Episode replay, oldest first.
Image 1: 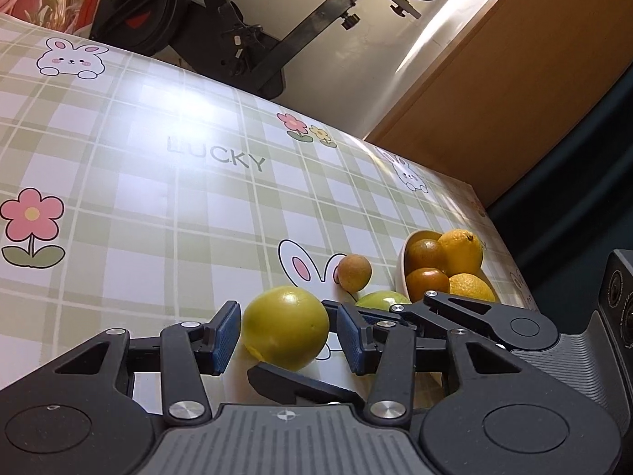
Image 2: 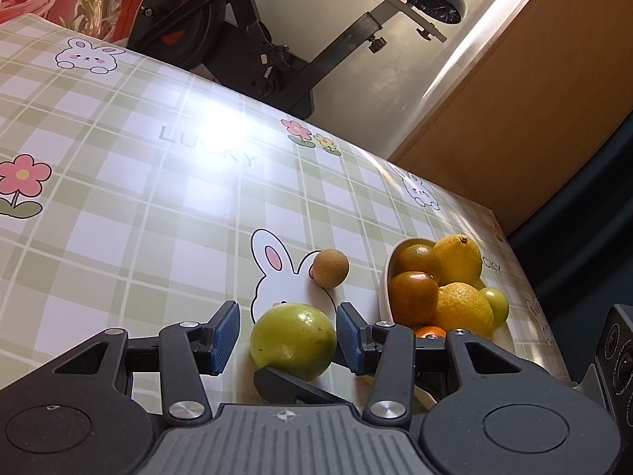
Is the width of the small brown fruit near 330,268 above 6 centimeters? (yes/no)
no
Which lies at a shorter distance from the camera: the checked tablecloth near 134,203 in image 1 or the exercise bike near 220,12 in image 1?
checked tablecloth
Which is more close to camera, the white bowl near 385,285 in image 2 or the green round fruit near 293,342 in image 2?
green round fruit
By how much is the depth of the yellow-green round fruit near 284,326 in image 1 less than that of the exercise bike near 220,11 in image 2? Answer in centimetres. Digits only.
72.1
